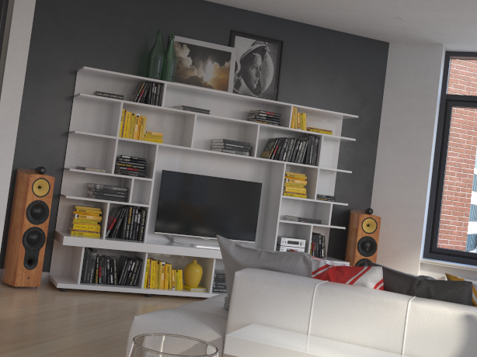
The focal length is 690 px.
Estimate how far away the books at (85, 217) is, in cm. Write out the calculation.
Opposite edges: (72, 216), (101, 219)
Actual size ≈ 28.0 cm
Size in pixels = √((101 − 72)² + (219 − 216)²) = 29 px
Distance from the camera = focal length × actual size ÷ size in pixels = 690 × 28.0 ÷ 29 = 666.2 cm
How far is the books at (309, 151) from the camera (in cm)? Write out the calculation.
Opposite edges: (312, 136), (307, 164)
Actual size ≈ 31.0 cm
Size in pixels = √((312 − 307)² + (164 − 136)²) = 28 px
Distance from the camera = focal length × actual size ÷ size in pixels = 690 × 31.0 ÷ 28 = 763.9 cm
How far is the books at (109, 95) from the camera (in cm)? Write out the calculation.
Opposite edges: (93, 92), (124, 97)
Actual size ≈ 29.6 cm
Size in pixels = √((124 − 93)² + (97 − 92)²) = 31 px
Distance from the camera = focal length × actual size ÷ size in pixels = 690 × 29.6 ÷ 31 = 658.8 cm
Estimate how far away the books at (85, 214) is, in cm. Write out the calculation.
Opposite edges: (73, 213), (101, 213)
Actual size ≈ 27.0 cm
Size in pixels = 101 − 73 = 28 px
Distance from the camera = focal length × actual size ÷ size in pixels = 690 × 27.0 ÷ 28 = 665.4 cm
